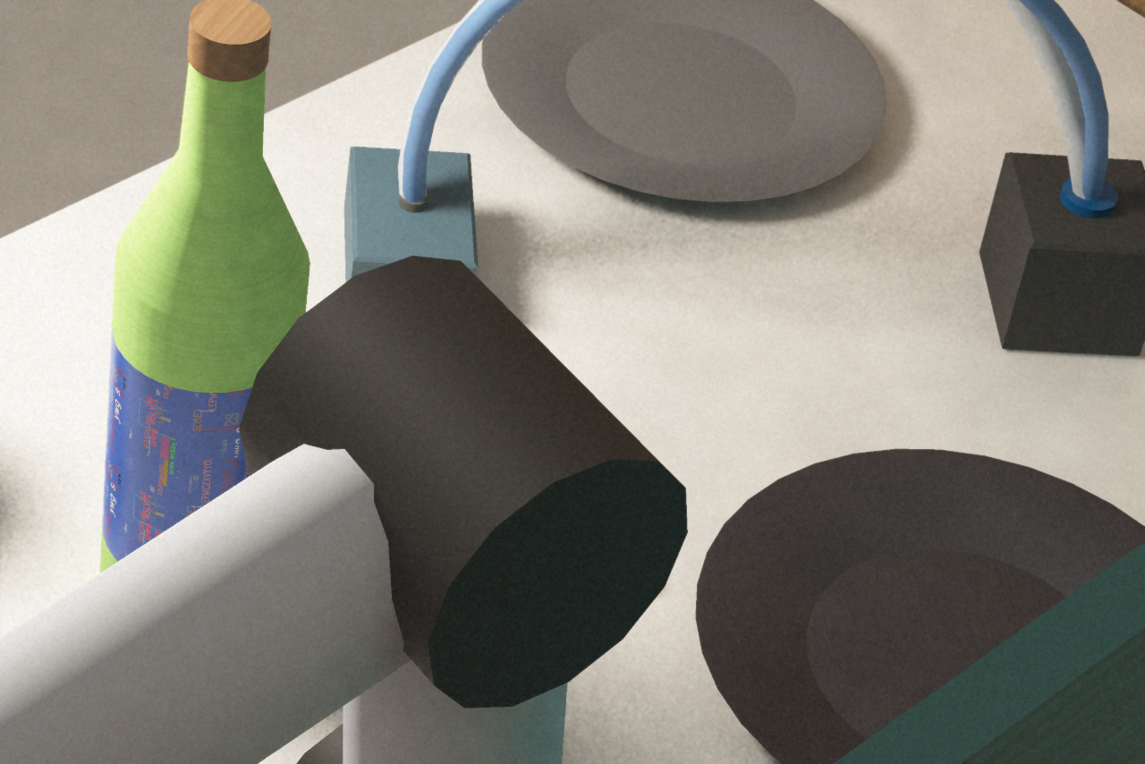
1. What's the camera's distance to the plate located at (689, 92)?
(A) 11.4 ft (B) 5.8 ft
(B) 5.8 ft
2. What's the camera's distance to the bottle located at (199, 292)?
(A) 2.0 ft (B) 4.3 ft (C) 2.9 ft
(B) 4.3 ft
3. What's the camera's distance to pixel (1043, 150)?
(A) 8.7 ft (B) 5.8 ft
(B) 5.8 ft
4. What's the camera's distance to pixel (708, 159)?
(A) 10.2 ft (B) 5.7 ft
(B) 5.7 ft
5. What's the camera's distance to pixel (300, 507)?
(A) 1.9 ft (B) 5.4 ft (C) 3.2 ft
(C) 3.2 ft
